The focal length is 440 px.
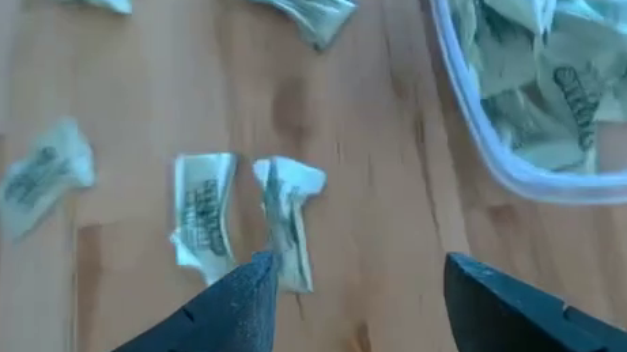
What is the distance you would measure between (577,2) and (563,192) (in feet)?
0.274

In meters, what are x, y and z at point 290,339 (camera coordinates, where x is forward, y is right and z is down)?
(0.178, -0.009, 0.067)

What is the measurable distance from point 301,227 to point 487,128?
8.5 centimetres

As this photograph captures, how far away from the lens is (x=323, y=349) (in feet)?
0.571

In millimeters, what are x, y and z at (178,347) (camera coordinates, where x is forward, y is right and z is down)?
(62, -19, 24)

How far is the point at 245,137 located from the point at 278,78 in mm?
32

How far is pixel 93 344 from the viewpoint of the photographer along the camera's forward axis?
196 mm

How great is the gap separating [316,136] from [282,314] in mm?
78

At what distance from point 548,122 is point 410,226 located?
66 mm

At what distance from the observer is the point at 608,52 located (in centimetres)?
16.0

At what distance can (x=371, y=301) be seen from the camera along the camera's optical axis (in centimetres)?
17.5

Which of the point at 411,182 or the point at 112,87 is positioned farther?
the point at 112,87

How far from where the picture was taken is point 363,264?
17.9 cm

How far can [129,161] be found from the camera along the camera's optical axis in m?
0.215

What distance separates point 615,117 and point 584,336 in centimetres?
13.8

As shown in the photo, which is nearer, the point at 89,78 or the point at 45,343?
the point at 45,343

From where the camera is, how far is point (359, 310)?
17.5 cm

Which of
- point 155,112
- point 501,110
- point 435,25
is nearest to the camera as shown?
point 501,110

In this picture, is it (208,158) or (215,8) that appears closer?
(208,158)

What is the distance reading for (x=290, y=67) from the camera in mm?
209

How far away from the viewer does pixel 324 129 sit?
19.7 centimetres

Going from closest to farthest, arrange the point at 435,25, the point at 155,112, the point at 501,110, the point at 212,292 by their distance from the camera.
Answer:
1. the point at 212,292
2. the point at 501,110
3. the point at 435,25
4. the point at 155,112

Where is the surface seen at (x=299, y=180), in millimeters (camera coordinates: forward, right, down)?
(191, -6, 2)
